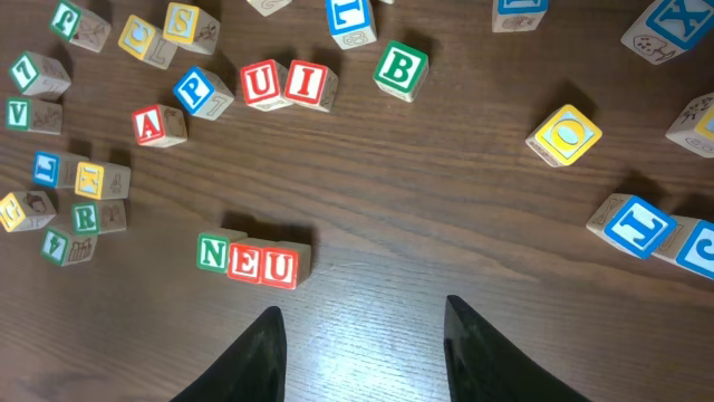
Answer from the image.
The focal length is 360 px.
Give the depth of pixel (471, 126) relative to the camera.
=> 27.4 cm, roughly.
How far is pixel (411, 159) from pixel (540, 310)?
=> Around 15.0 cm.
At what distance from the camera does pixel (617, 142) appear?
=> Estimated at 25.0 cm.
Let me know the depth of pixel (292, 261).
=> The camera is 28.2 cm from pixel (292, 261).
